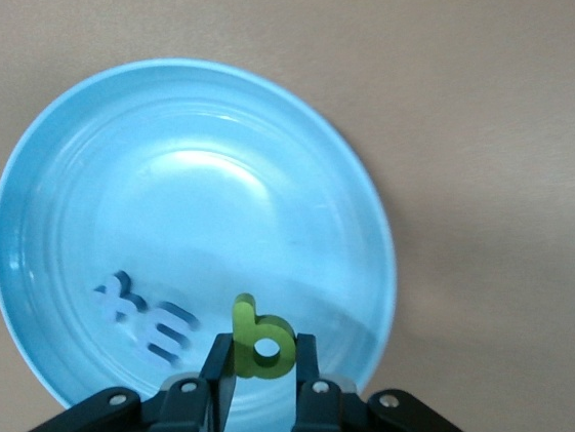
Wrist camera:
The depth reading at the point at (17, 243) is 20.5 cm.
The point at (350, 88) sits 19.0 cm from the camera.
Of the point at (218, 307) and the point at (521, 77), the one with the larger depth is the point at (218, 307).
